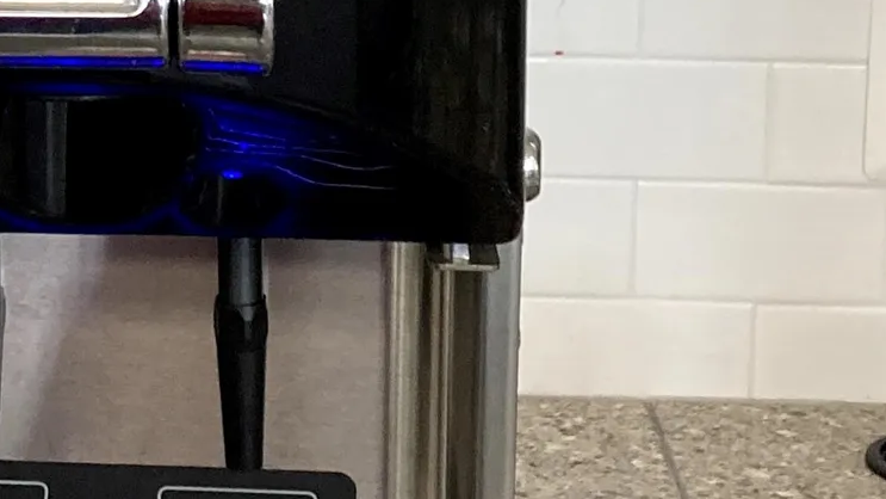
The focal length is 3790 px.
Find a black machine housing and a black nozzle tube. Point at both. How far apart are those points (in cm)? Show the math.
Black machine housing: pixel (243, 167), depth ≈ 108.0 cm
Black nozzle tube: pixel (241, 351), depth ≈ 114.4 cm
Gap across the image ≈ 6.0 cm
Depth gap = 114.4 − 108.0 = 6.4 cm
Total distance = √(gap across the image² + depth gap²) = √(6.0² + 6.4²) = 8.8 cm
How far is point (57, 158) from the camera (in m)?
1.081
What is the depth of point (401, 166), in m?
1.076
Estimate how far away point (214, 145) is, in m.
1.078
